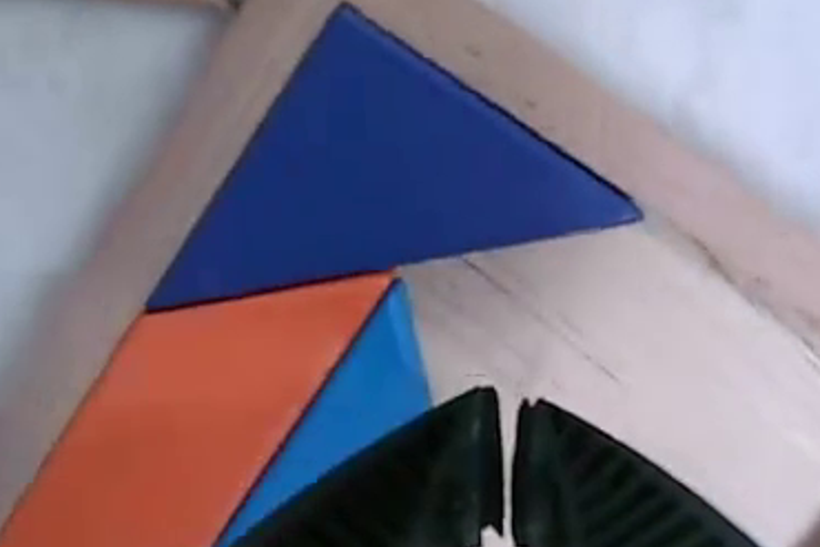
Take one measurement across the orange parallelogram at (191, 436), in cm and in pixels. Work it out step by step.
Actual size ≈ 2.4 cm
Edges: (103, 377), (255, 480)
Size in pixels = sqrt((255 - 103)^2 + (480 - 377)^2) = 184 px
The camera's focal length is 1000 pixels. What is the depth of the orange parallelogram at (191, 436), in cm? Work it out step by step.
Depth = focal length * actual size / size in pixels = 1000 * 2.4 / 184 = 13.0 cm
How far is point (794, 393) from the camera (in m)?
0.14
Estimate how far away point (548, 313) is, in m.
0.14
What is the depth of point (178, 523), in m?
0.14
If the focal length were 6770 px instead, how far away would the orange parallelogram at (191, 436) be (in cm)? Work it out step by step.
Depth = focal length * actual size / size in pixels = 6770 * 2.4 / 184 = 88.3 cm
